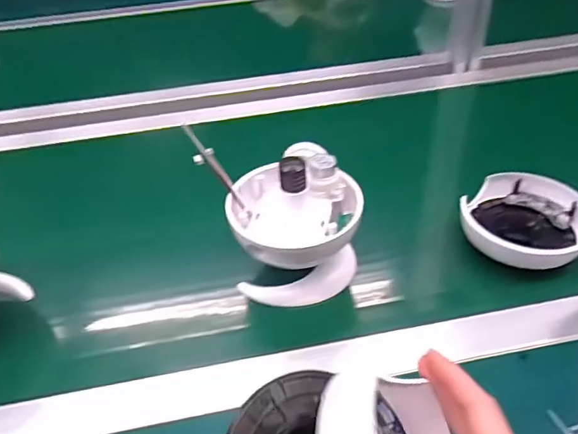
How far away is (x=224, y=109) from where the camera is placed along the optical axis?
2.841 feet

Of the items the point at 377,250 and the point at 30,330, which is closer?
the point at 30,330

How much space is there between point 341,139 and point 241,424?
83.7 cm

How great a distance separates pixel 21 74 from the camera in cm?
152.5

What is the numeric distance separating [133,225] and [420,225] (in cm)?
59.8

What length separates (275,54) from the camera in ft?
5.555

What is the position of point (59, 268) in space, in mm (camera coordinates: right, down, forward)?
(-320, 72, 690)

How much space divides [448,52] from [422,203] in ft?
1.116

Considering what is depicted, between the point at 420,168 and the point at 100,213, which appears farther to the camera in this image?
the point at 420,168

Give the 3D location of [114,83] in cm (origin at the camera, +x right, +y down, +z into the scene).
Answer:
(-58.6, -44.7, 168.8)

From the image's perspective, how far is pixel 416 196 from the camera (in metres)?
1.025

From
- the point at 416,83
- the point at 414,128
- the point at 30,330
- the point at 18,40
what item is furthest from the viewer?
the point at 18,40

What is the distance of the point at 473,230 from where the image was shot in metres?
0.457

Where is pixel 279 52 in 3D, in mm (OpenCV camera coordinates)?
(-31, -552, 1683)

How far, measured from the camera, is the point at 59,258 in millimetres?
694

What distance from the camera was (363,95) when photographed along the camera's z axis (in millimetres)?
845

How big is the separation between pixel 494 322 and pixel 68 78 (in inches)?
60.32

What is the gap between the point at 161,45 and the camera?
5.400 ft

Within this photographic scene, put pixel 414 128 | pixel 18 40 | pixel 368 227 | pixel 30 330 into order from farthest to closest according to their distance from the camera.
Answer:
1. pixel 18 40
2. pixel 368 227
3. pixel 414 128
4. pixel 30 330

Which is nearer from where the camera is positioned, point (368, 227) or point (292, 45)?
point (368, 227)

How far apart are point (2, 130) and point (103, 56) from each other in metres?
0.903

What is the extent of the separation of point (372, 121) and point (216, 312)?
0.649m

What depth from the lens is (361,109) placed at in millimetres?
977
